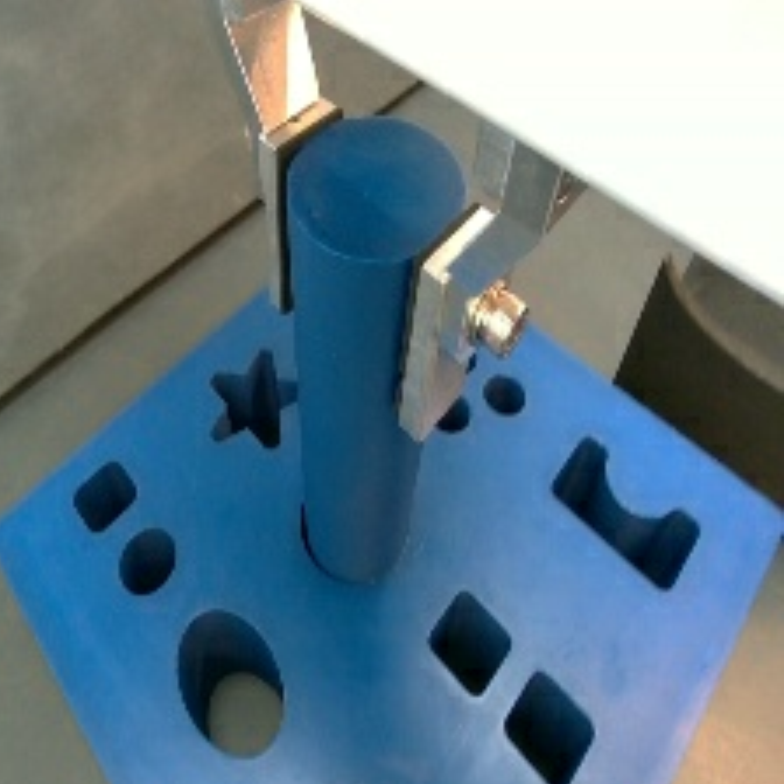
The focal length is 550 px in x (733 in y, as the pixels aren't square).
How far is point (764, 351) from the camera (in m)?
0.26
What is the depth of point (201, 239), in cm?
35.8
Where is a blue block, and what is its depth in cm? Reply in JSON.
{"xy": [460, 729], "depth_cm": 17.9}
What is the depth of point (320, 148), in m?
0.13
